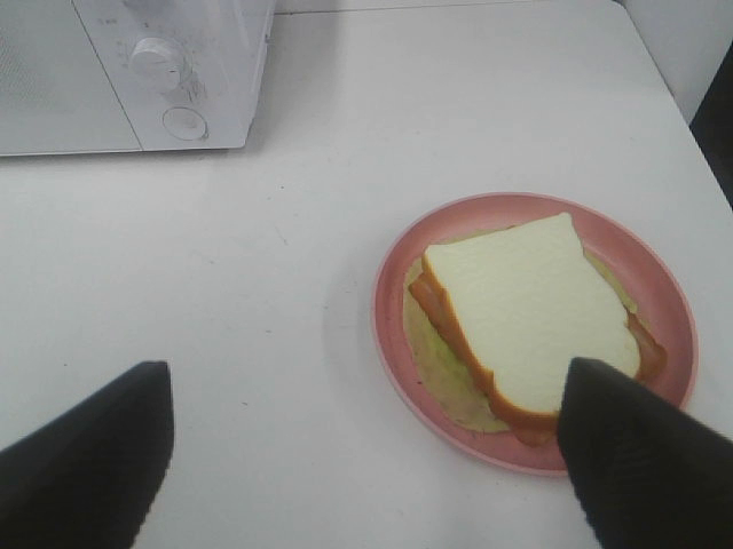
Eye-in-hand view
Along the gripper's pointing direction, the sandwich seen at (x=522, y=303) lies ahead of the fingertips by 21.8 cm.
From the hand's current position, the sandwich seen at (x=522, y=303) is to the right.
